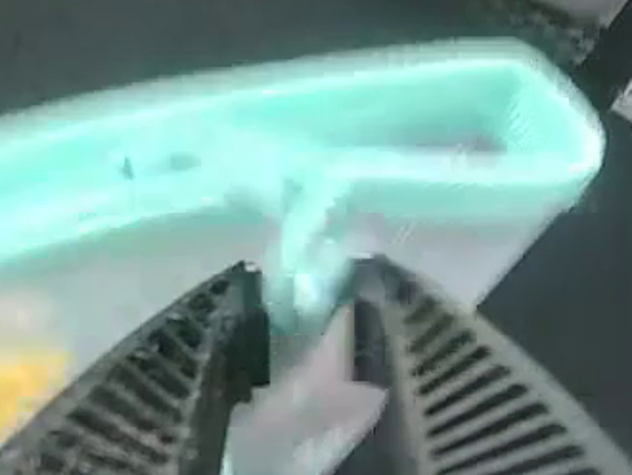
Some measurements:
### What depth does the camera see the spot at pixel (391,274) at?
129mm

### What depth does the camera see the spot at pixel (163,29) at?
432mm

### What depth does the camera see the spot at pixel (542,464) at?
91mm

